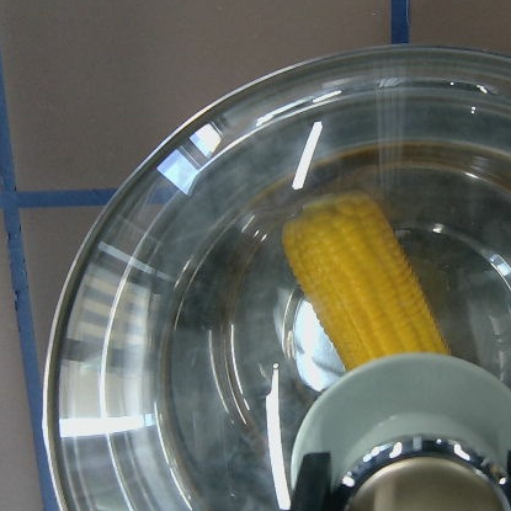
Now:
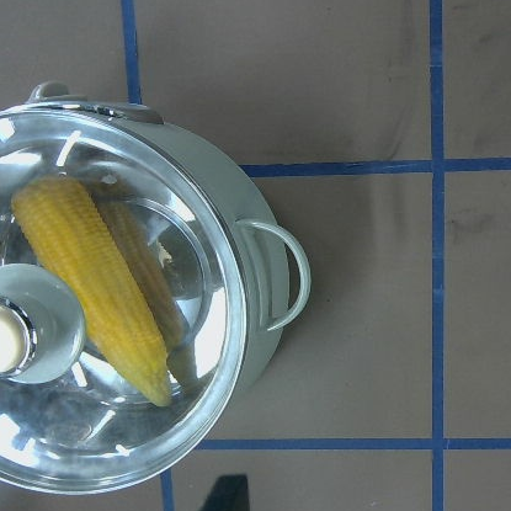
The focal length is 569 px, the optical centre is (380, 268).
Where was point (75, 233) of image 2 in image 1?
[390, 282]
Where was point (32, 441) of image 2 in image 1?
out of view
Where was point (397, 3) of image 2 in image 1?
out of view
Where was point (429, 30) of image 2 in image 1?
out of view
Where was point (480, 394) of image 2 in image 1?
out of view
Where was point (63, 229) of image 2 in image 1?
[374, 277]
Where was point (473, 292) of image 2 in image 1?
out of view
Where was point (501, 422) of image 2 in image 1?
out of view
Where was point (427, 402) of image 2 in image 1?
out of view
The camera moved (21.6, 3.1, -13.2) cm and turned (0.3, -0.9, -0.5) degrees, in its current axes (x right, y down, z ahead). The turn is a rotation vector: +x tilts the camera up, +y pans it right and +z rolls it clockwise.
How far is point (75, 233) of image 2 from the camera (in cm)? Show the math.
Match in image 1: (390, 282)
Lens distortion: small
With the camera's turn undone = (390, 282) rotated by (-0.3, 0.9, 0.5) degrees = (399, 285)
Disparity in x = 399 - 75 = 324 px
Pixels from centre = 399 - 380 = 19 px
Depth = (focal length * move right - pixels from centre * move ahead) / disparity = (569 * 21.6 - 19 * (-13.2)) / 324 = (12290.4 - (-250.8)) / 324 = 12541.2 / 324 = 38.7 cm
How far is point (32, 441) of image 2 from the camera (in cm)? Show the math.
Match in image 1: out of view, so can't triangulate
Estimated depth ≈ 38.2 cm
